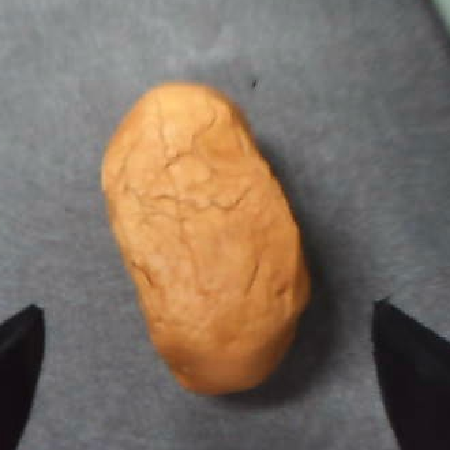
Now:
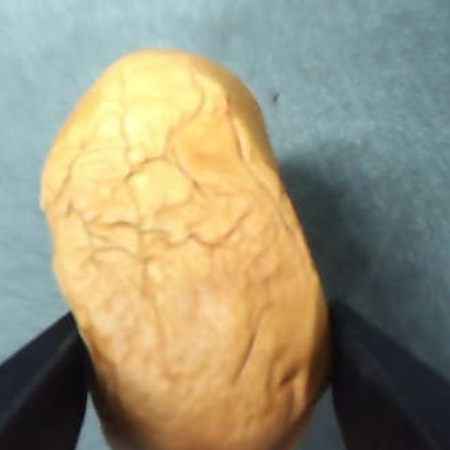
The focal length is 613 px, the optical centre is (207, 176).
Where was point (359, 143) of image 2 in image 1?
[319, 130]
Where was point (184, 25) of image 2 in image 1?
[184, 9]
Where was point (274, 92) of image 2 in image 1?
[254, 79]
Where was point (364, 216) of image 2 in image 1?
[314, 189]
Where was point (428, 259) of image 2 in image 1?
[361, 230]
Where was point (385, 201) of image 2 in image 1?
[333, 179]
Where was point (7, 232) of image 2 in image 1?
[0, 159]
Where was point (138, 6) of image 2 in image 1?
out of view
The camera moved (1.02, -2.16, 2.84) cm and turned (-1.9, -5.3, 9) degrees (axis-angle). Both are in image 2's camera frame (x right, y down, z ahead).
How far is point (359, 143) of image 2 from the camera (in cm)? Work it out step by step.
Same point in image 1: (319, 130)
Lens distortion: small
With the camera's turn undone = (319, 130) rotated by (1.9, 5.3, -9) degrees = (369, 86)
Shift in y = 86 - 143 = -57 px
Pixels from centre = 86 - 176 = -90 px
Depth = (focal length * move down - pixels from centre * move ahead) / shift = (613 * (-2.16) - (-90) * 2.84) / (-57) = (-1324.08 - (-255.6)) / (-57) = -1068.48 / (-57) = 18.7 cm
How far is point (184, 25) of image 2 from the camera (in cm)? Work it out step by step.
Same point in image 1: (184, 9)
Lens distortion: small
With the camera's turn undone = (184, 9) rotated by (1.9, 5.3, -9) degrees = (213, -12)
Shift in y = -12 - 25 = -37 px
Pixels from centre = -12 - 176 = -188 px
Depth = (focal length * move down - pixels from centre * move ahead) / shift = (613 * (-2.16) - (-188) * 2.84) / (-37) = (-1324.08 - (-533.92)) / (-37) = -790.16 / (-37) = 21.4 cm
